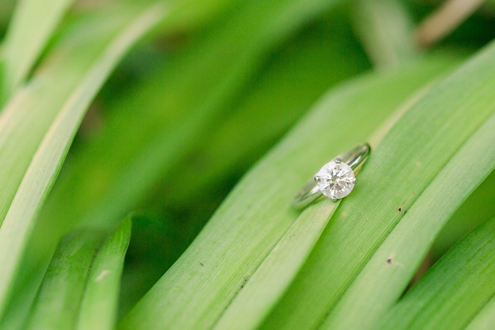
Q: Distance of the diamond solitaire ring at x=333, y=177 from the lens?
A: 0.094 metres
B: 0.043 metres
A: A
Q: need distance the silver ring band at x=315, y=187 to the diamond solitaire ring at x=333, y=177
A: 0.004 metres
Q: How far back from the lens is the silver ring band at x=315, y=187?
A: 0.044 metres
B: 0.211 metres
C: 0.020 metres
D: 0.096 metres
A: D
